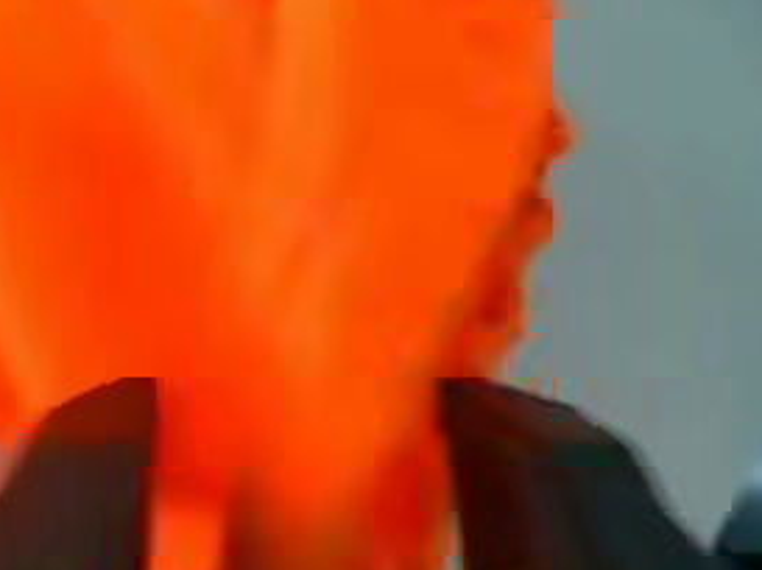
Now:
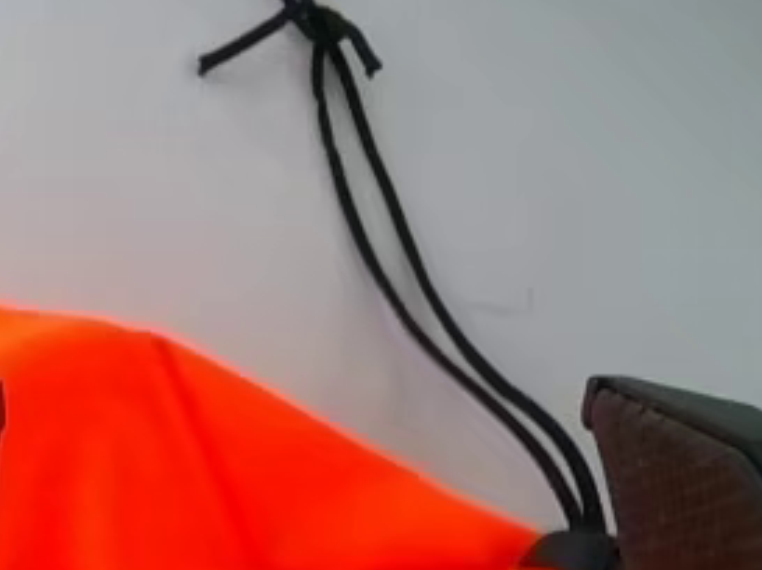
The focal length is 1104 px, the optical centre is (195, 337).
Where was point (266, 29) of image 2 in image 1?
out of view
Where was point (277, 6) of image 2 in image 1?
out of view
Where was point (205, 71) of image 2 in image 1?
out of view
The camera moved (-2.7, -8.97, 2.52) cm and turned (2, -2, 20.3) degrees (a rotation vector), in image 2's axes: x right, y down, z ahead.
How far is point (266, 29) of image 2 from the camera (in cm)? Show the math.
Same point in image 1: out of view, so can't triangulate
Depth ≈ 21.9 cm
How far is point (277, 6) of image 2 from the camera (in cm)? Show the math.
Same point in image 1: out of view, so can't triangulate
Depth ≈ 22.4 cm
